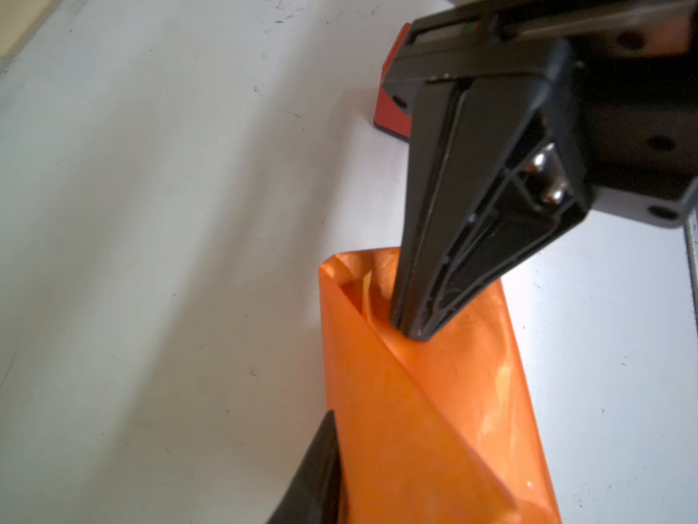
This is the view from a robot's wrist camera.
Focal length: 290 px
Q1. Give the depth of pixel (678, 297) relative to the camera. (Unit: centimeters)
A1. Close to 26.1cm.

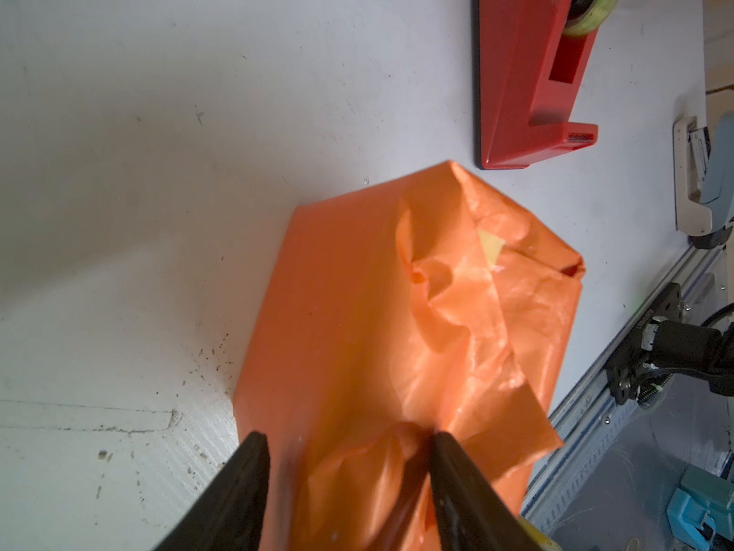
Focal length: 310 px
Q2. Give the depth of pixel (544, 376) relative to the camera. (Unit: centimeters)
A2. Close to 11.0cm.

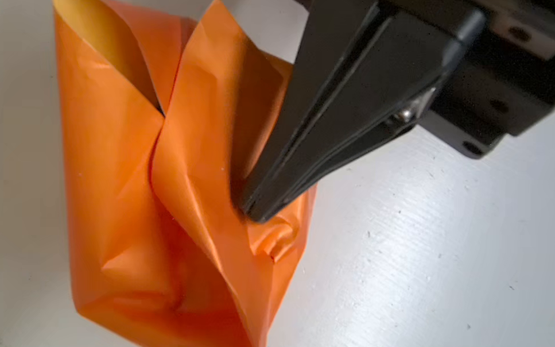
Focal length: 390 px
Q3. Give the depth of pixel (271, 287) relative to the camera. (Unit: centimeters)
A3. Close to 15.4cm.

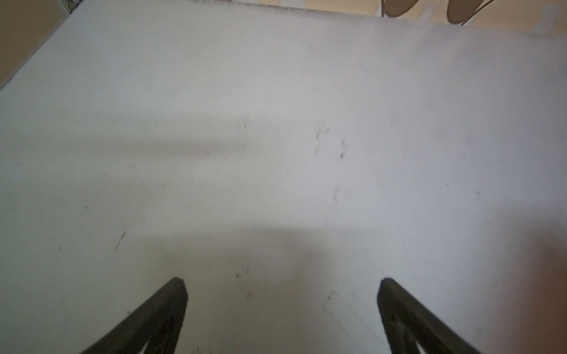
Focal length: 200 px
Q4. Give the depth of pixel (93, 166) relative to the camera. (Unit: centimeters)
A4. Close to 15.6cm.

